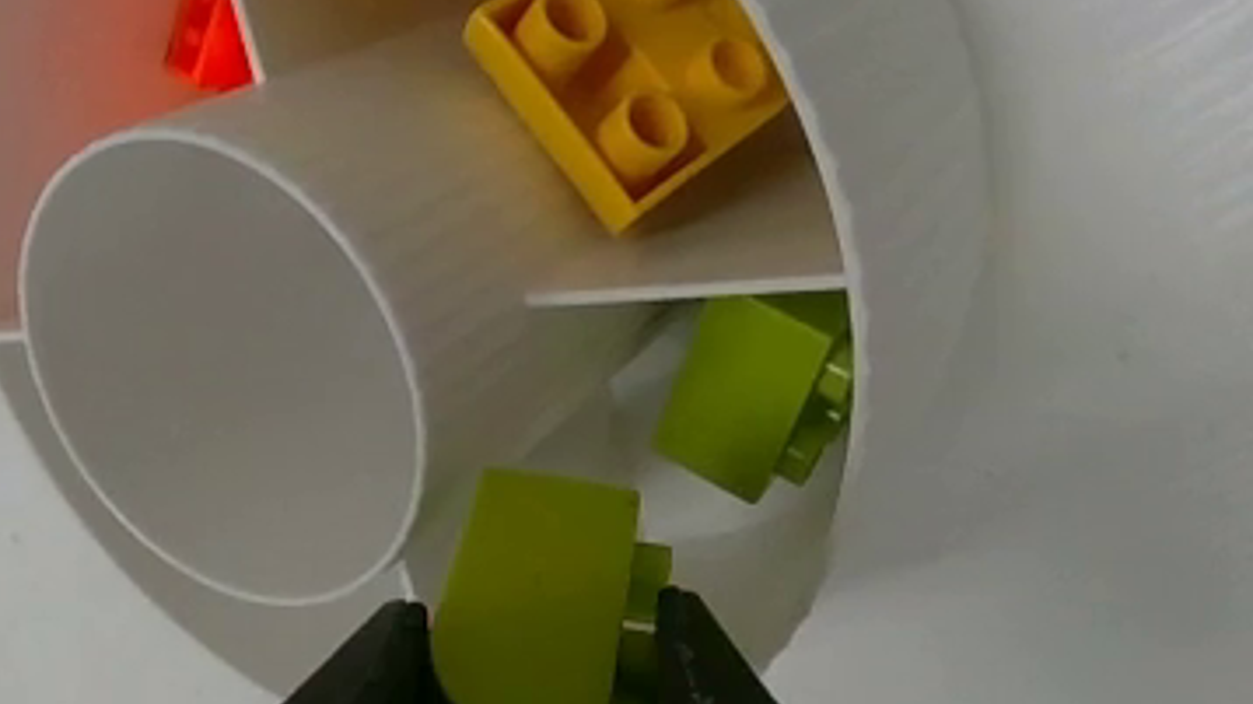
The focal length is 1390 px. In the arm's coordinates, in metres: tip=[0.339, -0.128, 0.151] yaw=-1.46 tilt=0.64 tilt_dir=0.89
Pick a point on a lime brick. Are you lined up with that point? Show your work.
Lime brick: pixel (530, 646)
Going straight down, the gripper lands at: (546, 623)
Gap right in the picture ≈ 0.003 m
Gap up in the picture ≈ 0.004 m
Picture right, in the arm's axes = (cos(yaw), sin(yaw)) = (cos(-1.46), sin(-1.46)) = (0.111, -0.994)
Picture up, in the arm's axes = (-sin(yaw), cos(yaw)) = (0.994, 0.111)
Move = gap right × picture right + gap up × picture up = 0.003 × (0.111, -0.994) + 0.004 × (0.994, 0.111) = (0.004, -0.003) m
New position = tip + move = (0.339, -0.128) + (0.004, -0.003) = (0.343, -0.131) m
Length of the move = √(0.004² + (-0.003)²) = 0.005 m
Lined up (within 0.02 m)? 0.005 < 0.02, so yes
